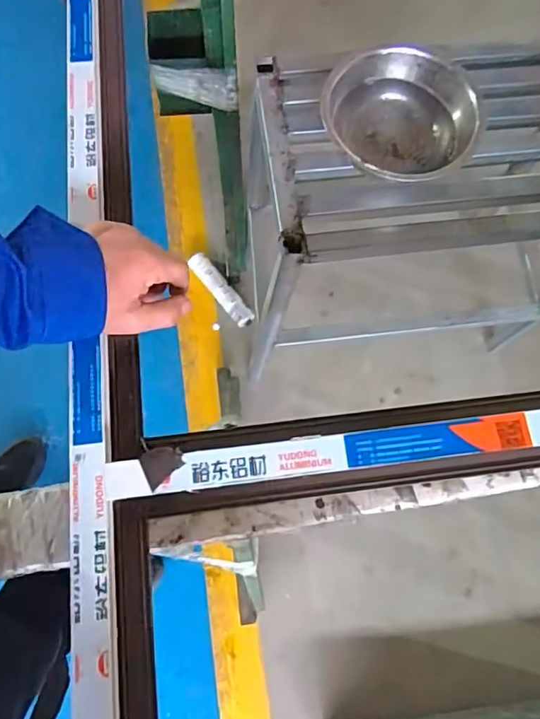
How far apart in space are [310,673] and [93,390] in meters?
1.016

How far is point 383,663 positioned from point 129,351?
1.017 m

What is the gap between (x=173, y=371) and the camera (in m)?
1.336

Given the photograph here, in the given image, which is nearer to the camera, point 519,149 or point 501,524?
point 519,149

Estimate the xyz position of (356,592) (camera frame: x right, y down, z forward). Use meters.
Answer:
(0.186, 0.494, 1.251)

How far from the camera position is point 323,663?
122.8cm

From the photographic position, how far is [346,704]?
1.221 meters

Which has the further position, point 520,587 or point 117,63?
point 520,587

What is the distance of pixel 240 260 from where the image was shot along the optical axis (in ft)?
4.414

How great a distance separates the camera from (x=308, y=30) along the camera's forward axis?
1638mm

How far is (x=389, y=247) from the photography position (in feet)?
2.261

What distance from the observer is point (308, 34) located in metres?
1.657

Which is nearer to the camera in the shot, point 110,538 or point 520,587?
point 110,538

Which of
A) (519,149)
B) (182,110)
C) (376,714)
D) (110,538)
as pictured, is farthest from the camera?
(376,714)

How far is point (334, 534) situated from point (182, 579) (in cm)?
34.8

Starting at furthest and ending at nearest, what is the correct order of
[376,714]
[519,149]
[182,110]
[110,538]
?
1. [376,714]
2. [182,110]
3. [519,149]
4. [110,538]

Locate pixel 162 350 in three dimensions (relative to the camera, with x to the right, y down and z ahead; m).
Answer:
(-0.268, -0.029, 1.355)

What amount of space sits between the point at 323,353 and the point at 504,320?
1.525 feet

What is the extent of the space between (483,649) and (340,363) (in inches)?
26.62

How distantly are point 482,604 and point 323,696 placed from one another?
38.9 centimetres

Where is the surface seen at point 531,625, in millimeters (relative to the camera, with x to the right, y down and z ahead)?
(573, 572, 1282)

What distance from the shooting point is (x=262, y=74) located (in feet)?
2.389

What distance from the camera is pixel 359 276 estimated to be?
54.15 inches
